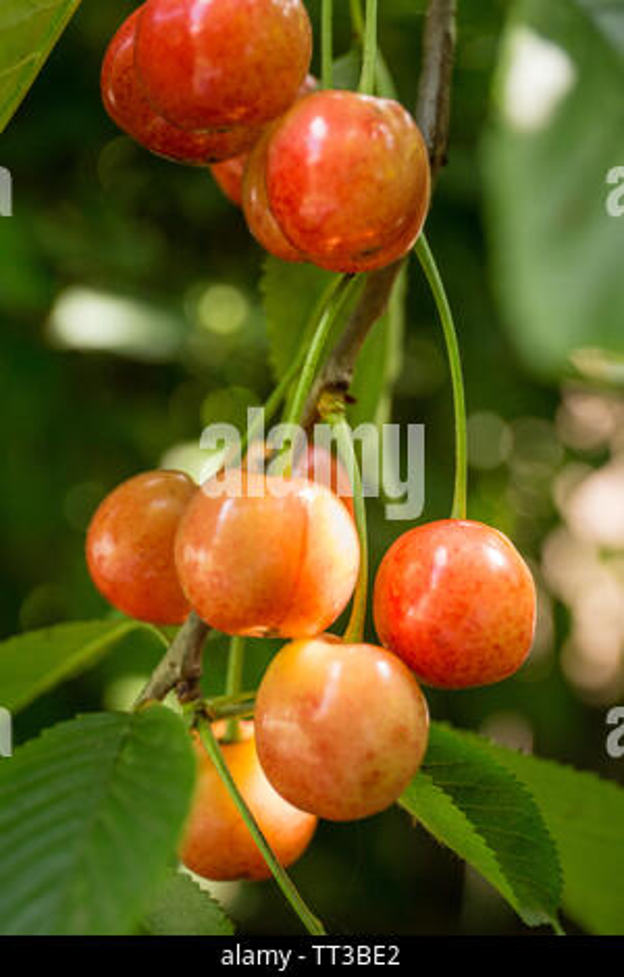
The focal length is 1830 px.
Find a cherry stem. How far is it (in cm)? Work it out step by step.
Pixel: (454, 375)
Edge pixels: (423, 235), (464, 518)
Size in pixels = sqrt((464 - 423)^2 + (518 - 235)^2) = 286 px
Actual size: about 3.7 cm
Depth = focal length * actual size / size in pixels = 1830 * 3.7 / 286 = 23.7 cm
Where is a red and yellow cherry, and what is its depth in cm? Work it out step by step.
Pixel: (340, 728)
Edge pixels: (310, 641), (369, 813)
Size in pixels = sqrt((369 - 310)^2 + (813 - 641)^2) = 182 px
Actual size: about 2.1 cm
Depth = focal length * actual size / size in pixels = 1830 * 2.1 / 182 = 21.1 cm
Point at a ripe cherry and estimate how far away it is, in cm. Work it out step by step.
Pixel: (267, 556)
Edge pixels: (177, 535), (356, 576)
Size in pixels = sqrt((356 - 177)^2 + (576 - 535)^2) = 184 px
Actual size: about 2.2 cm
Depth = focal length * actual size / size in pixels = 1830 * 2.2 / 184 = 21.9 cm
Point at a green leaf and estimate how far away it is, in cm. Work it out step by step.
Pixel: (487, 822)
Edge pixels: (429, 745), (556, 923)
Size in pixels = sqrt((556 - 429)^2 + (923 - 745)^2) = 219 px
Actual size: about 2.9 cm
Depth = focal length * actual size / size in pixels = 1830 * 2.9 / 219 = 24.2 cm
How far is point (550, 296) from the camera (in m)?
0.170
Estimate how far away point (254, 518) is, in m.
0.215
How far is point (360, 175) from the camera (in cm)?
21.0
